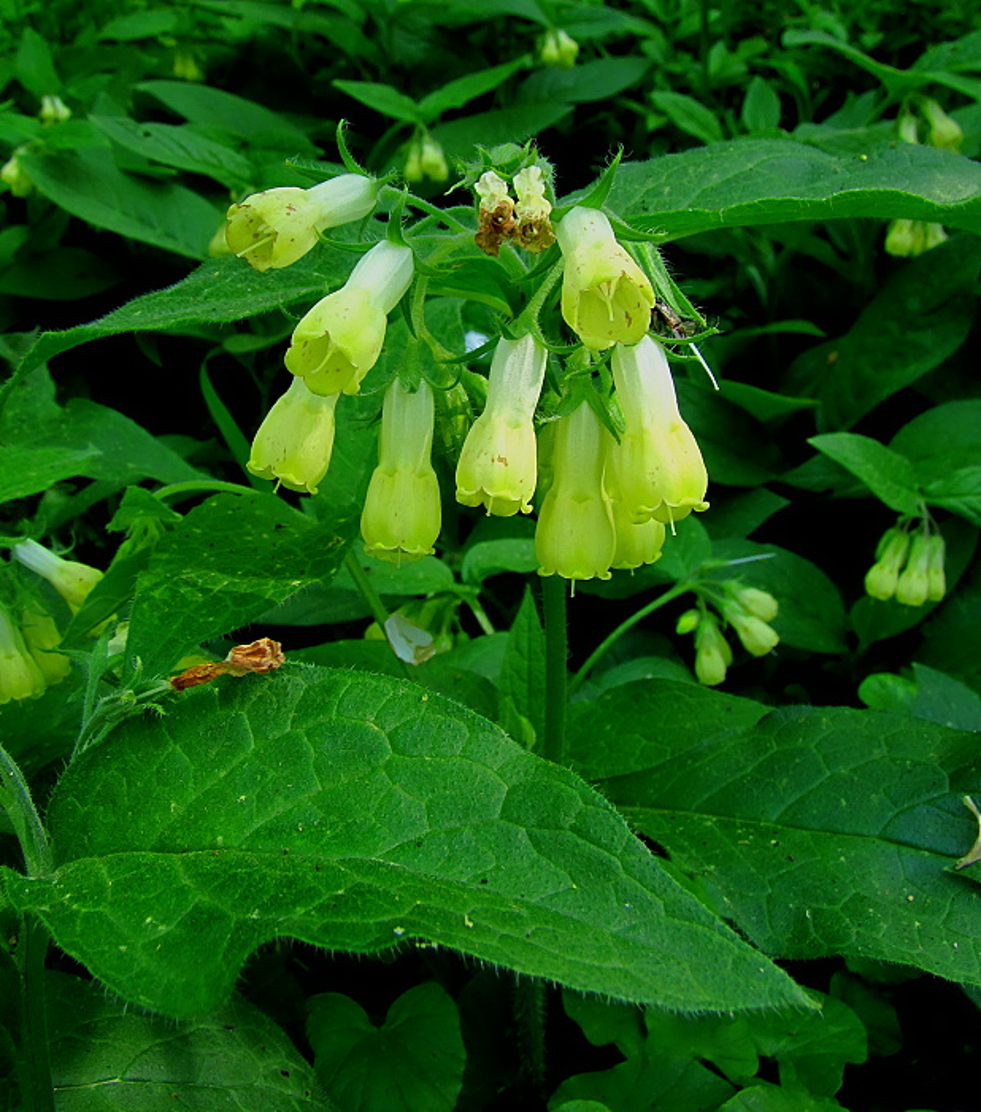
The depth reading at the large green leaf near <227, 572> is 18.5 cm.
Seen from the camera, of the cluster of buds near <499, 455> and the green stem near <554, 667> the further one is the green stem.
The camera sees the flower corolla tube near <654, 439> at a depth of 16.5 cm.
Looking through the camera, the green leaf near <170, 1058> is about 17.0 cm away.
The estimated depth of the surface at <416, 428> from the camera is 17.3 cm.
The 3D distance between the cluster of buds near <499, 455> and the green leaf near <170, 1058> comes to 6.9 cm.
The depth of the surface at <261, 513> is 19.5 cm.
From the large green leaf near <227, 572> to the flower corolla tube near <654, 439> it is 5.1 cm.
